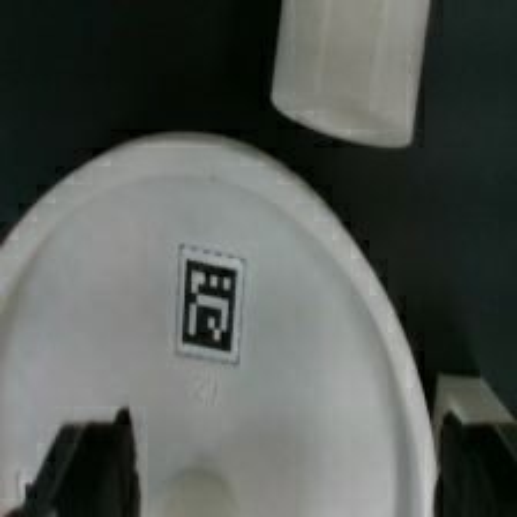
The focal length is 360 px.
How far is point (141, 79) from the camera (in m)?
0.134
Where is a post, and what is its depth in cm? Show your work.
Pixel: (351, 65)
Opposite edges: (275, 57), (419, 75)
Span in pixels = sqrt((419 - 275)^2 + (75 - 57)^2) = 145 px
Real span ≈ 4.1 cm
Depth = focal length * real span / span in pixels = 360 * 4.1 / 145 = 10.2 cm
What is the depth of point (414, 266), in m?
0.149
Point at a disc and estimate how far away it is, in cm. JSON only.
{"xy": [139, 255], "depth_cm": 13.9}
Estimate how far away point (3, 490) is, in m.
0.152
